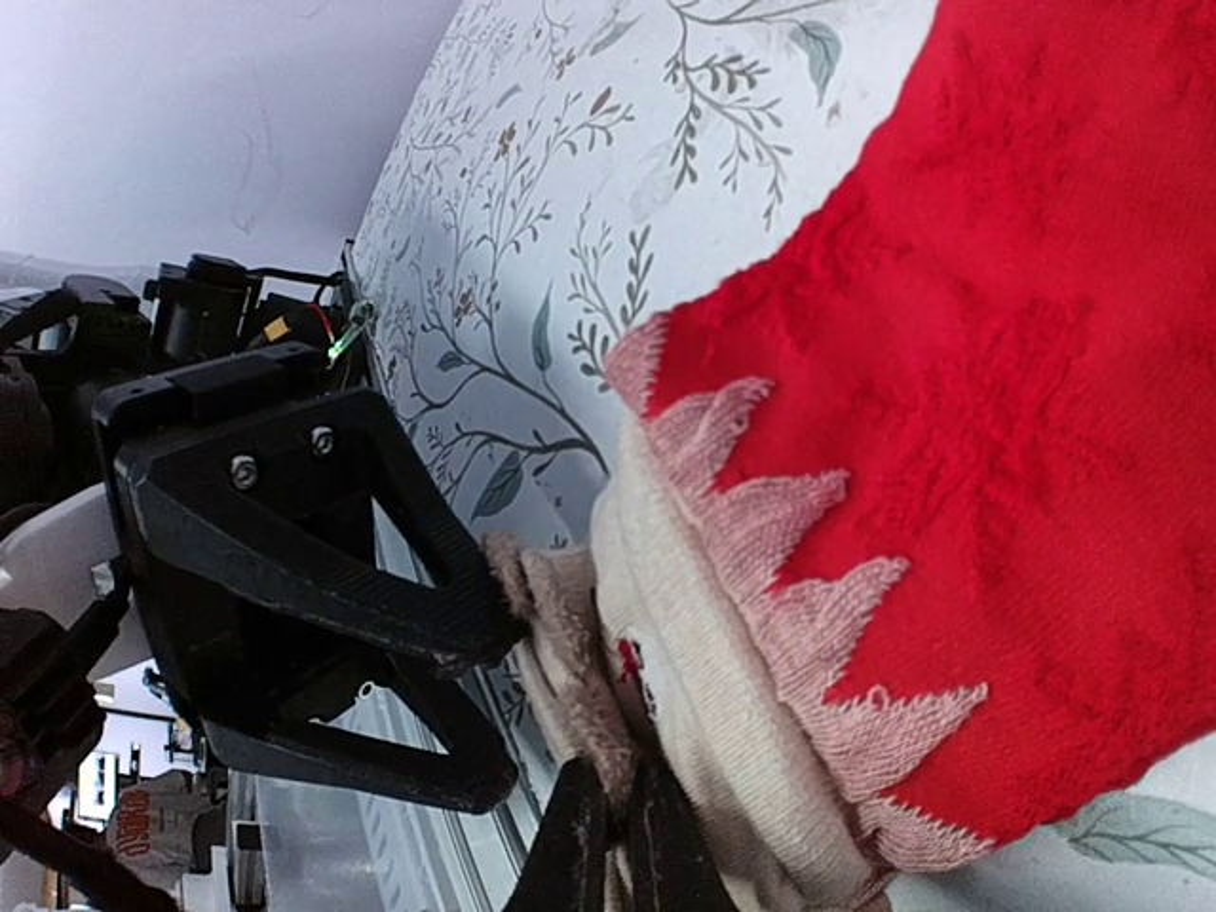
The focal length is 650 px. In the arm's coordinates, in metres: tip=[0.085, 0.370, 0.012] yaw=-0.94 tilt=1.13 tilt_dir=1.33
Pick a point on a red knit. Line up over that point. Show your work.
Red knit: pixel (981, 337)
Spot straight below the gripper: (652, 778)
Offset right in the picture ≈ 0.064 m
Offset up in the picture ≈ 0.051 m
Picture right, in the arm's axes = (cos(yaw), sin(yaw)) = (cos(-0.94), sin(-0.94)) = (0.590, -0.808)
Picture up, in the arm's axes = (-sin(yaw), cos(yaw)) = (0.808, 0.590)
Move = offset right × picture right + offset up × picture up = 0.064 × (0.590, -0.808) + 0.051 × (0.808, 0.590) = (0.079, -0.022) m
Target = tip + move = (0.085, 0.370) + (0.079, -0.022) = (0.164, 0.348) m
Distance to move = √(0.079² + (-0.022)²) = 0.082 m
Lined up to begin with (within 0.02 m)? 0.082 ≥ 0.02, so no
